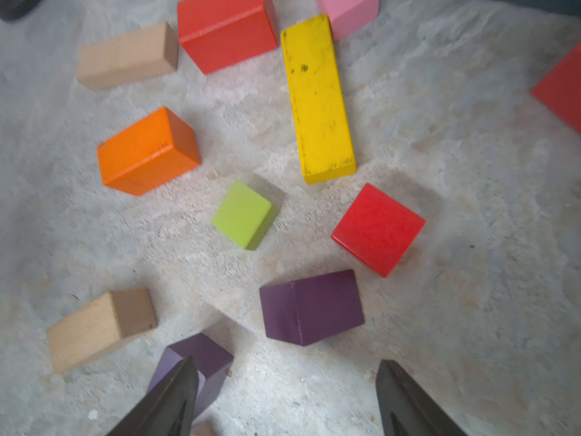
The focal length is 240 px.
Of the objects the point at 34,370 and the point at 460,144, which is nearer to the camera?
the point at 460,144

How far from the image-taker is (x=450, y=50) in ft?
0.47

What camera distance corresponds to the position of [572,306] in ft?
0.36

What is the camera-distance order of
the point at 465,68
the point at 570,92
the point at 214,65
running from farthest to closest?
1. the point at 214,65
2. the point at 465,68
3. the point at 570,92

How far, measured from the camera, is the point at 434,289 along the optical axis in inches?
5.00

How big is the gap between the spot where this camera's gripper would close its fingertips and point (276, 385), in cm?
6.3

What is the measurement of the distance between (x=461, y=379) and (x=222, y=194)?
0.17 metres

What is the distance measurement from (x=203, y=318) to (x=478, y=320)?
0.515ft

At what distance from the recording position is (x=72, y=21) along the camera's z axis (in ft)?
0.80

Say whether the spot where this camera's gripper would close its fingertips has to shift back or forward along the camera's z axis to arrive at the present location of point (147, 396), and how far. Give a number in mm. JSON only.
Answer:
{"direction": "back", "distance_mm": 23}

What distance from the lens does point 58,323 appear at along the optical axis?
6.16 inches

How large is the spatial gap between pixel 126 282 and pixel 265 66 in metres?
0.18

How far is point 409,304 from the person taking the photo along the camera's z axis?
129mm

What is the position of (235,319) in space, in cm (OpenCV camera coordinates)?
(-3.5, 6.1, 15.4)

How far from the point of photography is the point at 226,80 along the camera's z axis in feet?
0.60

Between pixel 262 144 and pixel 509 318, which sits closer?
pixel 509 318

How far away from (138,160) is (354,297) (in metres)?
0.15

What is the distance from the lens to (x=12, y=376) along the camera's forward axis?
0.20 metres

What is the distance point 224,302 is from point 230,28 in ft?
0.53

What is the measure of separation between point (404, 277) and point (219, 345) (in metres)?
0.12

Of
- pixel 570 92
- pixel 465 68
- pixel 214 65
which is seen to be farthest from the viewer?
pixel 214 65

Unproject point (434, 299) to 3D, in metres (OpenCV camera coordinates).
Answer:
(0.075, 0.040, 0.126)

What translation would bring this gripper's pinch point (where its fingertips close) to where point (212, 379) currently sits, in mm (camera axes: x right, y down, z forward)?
(-42, 29, 37)

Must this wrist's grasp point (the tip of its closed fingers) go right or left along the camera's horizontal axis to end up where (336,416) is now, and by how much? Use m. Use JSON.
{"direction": "right", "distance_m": 0.026}

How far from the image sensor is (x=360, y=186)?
0.14 metres

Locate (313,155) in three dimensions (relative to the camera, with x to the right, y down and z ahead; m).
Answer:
(0.013, -0.032, 0.139)

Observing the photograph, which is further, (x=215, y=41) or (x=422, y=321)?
(x=215, y=41)
